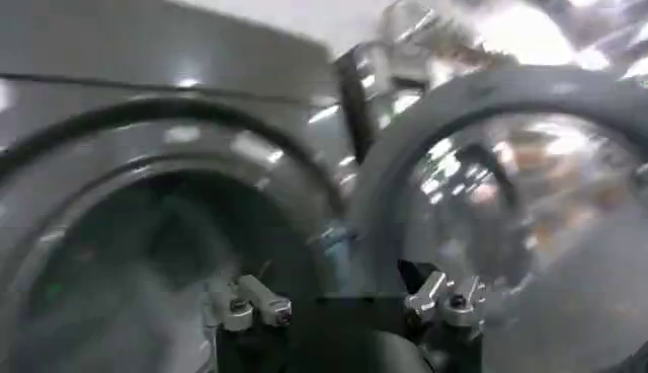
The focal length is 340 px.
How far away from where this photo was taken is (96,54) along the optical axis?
0.41 m

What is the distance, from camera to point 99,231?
1.264 feet

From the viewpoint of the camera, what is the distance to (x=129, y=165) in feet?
1.32

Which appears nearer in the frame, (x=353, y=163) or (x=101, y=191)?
(x=101, y=191)

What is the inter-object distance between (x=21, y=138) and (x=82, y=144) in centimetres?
5.1

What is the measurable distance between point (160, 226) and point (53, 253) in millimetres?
126

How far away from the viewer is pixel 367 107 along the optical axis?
0.77 metres

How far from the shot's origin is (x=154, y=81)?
44.6cm

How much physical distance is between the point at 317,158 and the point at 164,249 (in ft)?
0.91

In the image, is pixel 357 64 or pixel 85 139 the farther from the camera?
pixel 357 64

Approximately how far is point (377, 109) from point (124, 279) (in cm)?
58.6

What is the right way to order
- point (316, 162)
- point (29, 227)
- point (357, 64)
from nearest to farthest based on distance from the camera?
point (29, 227), point (316, 162), point (357, 64)

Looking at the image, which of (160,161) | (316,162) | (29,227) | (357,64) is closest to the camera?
(29,227)

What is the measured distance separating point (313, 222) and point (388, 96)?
394mm

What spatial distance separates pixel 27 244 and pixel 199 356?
0.800ft

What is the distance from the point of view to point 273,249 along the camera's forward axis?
1.783 ft

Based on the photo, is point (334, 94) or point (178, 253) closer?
point (178, 253)

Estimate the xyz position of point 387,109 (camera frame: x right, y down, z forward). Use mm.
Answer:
(144, -187, 773)

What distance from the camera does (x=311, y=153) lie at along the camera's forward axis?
1.884 ft

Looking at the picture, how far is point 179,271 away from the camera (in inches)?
18.15

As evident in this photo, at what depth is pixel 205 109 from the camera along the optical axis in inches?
18.68

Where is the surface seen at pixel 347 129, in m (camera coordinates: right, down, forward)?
(0.047, -0.128, 0.695)

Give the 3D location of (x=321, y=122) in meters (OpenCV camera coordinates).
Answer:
(-0.007, -0.131, 0.639)
